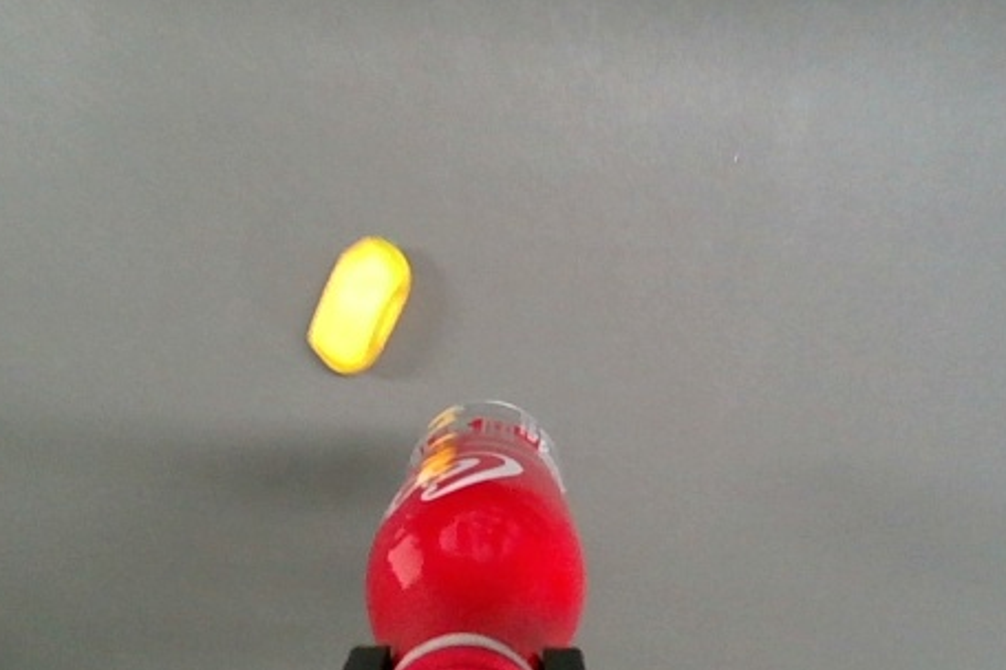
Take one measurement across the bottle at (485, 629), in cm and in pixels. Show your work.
True size ≈ 4.0 cm
Edge pixels: (373, 629), (574, 629)
Apparent size = 574 - 373 = 201 px
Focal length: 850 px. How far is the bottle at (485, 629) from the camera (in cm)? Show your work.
Depth = focal length * true size / apparent size = 850 * 4.0 / 201 = 16.9 cm
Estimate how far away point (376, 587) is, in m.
0.180
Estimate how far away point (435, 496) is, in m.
0.186
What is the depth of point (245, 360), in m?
0.538
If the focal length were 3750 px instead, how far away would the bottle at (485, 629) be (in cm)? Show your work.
Depth = focal length * true size / apparent size = 3750 * 4.0 / 201 = 74.6 cm
